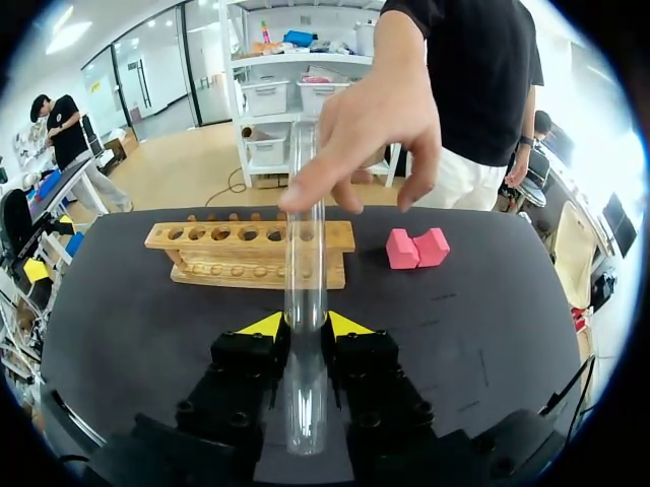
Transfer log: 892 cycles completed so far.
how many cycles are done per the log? 892 cycles
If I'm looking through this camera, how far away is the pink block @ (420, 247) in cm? 28.0
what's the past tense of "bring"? Brought
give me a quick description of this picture A wrist camera view of a dark table in a lab or workshop, with a person's hand reaching in near the gripper and people and shelves in the background.
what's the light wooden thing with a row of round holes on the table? It's a wooden test tube rack.
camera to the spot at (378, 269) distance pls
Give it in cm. 28.2
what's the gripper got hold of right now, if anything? It's holding a clear test tube.
